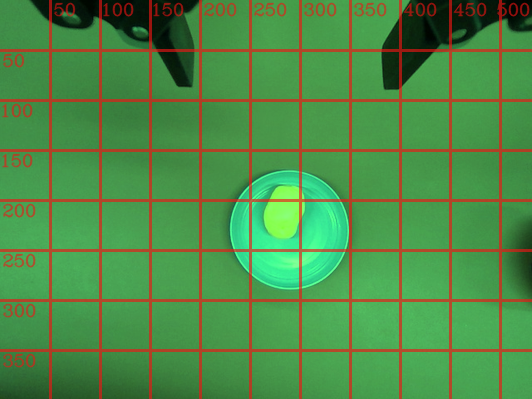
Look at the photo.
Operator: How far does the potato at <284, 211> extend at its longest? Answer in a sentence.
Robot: Physically, the potato at <284, 211> is about 89 mm in length.
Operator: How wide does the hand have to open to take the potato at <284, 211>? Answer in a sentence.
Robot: From the image, the width of the potato at <284, 211> is estimated at 59 mm.
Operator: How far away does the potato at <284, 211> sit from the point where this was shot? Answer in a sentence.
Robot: The depth of the potato at <284, 211> is 512 mm.
